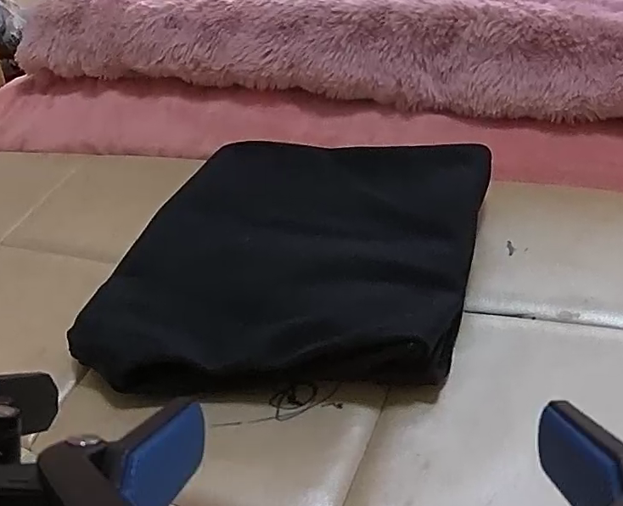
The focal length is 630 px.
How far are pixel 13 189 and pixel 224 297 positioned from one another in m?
0.37

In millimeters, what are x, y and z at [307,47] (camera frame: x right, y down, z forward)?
(-6, -198, 591)

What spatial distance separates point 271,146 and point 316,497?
0.31m

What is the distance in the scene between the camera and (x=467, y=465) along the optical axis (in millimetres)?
305

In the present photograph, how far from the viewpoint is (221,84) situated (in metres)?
0.64

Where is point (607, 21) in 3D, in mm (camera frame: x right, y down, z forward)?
(257, -207, 493)

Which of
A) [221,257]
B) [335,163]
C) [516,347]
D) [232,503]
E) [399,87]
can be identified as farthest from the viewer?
[399,87]

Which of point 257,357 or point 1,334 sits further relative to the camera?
point 1,334

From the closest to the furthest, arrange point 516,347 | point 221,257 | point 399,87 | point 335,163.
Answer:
point 516,347 < point 221,257 < point 335,163 < point 399,87

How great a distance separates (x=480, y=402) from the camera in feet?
1.10

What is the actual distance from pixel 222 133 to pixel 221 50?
8.7 centimetres

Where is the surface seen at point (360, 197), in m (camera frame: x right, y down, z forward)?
(0.034, -0.040, 0.451)

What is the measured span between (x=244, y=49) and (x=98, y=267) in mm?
267

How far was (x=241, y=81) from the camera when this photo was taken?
2.071 ft

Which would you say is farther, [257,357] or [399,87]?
[399,87]

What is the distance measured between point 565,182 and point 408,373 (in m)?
0.25

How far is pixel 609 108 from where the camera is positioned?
0.50m

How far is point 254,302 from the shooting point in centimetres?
38.8

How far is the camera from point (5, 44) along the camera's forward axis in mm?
1459

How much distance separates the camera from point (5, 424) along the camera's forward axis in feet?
0.42

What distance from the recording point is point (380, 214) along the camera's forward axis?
17.03 inches

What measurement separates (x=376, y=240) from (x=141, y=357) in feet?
0.55

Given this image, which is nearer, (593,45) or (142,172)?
(593,45)
